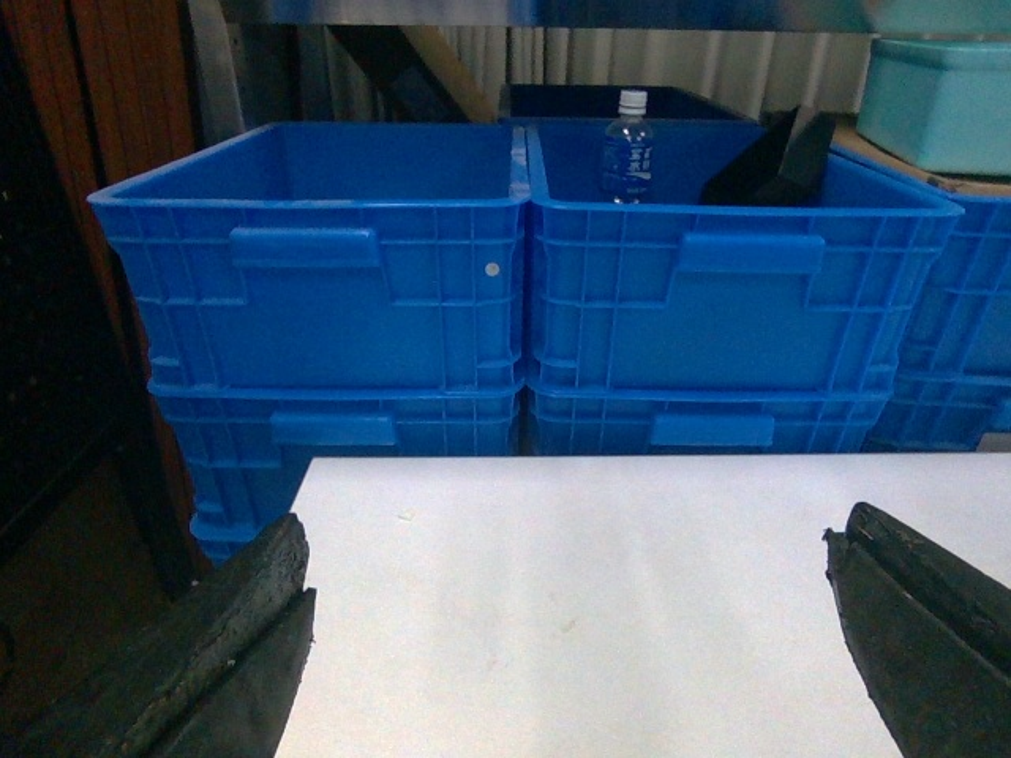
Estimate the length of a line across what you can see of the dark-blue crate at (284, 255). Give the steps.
Actual size ≈ 29.0 cm
Edge pixels: (120, 254), (521, 257)
Size in the image = sqrt((521 - 120)^2 + (257 - 254)^2) = 401 px
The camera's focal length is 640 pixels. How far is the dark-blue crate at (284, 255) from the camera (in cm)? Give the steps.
Distance = focal length * actual size / size in the image = 640 * 29.0 / 401 = 46.3 cm
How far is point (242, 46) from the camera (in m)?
0.700
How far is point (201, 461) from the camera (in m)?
0.550
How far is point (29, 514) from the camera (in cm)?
77.1
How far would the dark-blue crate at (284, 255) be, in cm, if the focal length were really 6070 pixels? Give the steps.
Distance = focal length * actual size / size in the image = 6070 * 29.0 / 401 = 439.0 cm
